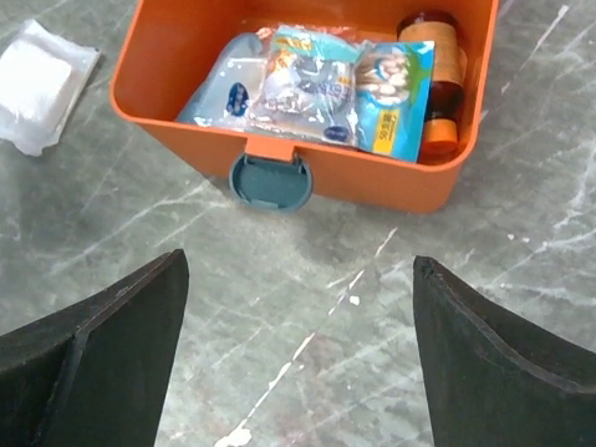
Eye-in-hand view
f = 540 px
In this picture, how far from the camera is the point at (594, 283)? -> 36.9 centimeters
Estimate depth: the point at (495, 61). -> 41.5 centimeters
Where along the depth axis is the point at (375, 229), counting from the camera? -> 40.5 centimeters
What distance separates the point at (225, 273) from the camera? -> 41.9 centimeters
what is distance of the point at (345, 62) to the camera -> 34.6 centimeters
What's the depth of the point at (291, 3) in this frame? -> 42.7 centimeters
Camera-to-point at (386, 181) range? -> 32.2 centimeters
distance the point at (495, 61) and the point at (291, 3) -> 16.9 centimeters
